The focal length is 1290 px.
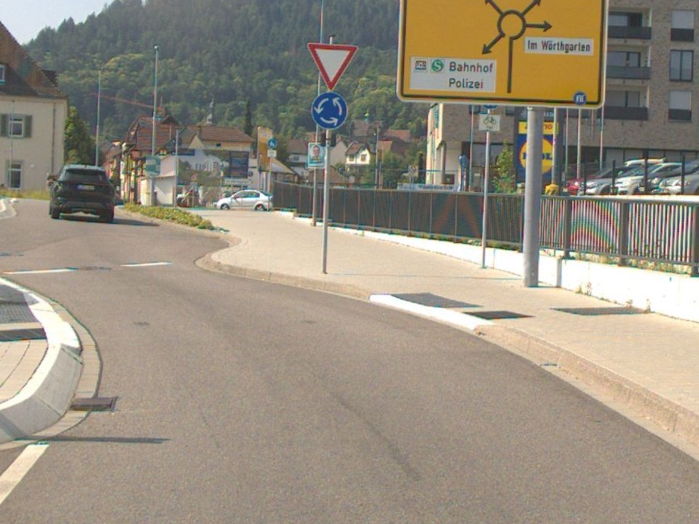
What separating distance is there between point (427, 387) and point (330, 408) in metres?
1.10

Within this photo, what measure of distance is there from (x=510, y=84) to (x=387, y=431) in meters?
11.7

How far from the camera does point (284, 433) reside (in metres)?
8.08

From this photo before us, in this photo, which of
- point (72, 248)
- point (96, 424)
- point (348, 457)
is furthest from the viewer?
point (72, 248)

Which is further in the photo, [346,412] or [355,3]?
[355,3]

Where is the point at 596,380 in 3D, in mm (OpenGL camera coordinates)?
(1981, -901, -10293)

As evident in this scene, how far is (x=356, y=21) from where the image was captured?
63.2 feet

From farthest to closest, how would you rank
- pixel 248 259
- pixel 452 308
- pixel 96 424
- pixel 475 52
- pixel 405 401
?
pixel 248 259 > pixel 475 52 > pixel 452 308 > pixel 405 401 > pixel 96 424

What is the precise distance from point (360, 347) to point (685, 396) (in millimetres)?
4113

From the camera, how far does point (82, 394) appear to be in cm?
966

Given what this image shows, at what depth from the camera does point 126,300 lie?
1675cm

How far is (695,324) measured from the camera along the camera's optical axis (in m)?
13.6

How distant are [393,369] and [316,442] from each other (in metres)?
3.05

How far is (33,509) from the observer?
618 centimetres

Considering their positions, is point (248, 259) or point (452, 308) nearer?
point (452, 308)

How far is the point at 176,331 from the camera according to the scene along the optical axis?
1349 cm

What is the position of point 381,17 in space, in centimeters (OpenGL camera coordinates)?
(48, 351, -1922)

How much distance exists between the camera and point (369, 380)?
10.3 meters

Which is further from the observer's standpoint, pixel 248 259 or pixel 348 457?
pixel 248 259

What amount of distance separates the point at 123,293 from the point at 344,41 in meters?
6.05

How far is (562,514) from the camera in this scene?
6.16 meters

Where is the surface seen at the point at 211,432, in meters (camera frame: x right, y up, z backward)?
(-0.86, -1.03, -8.20)

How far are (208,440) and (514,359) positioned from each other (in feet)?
13.9
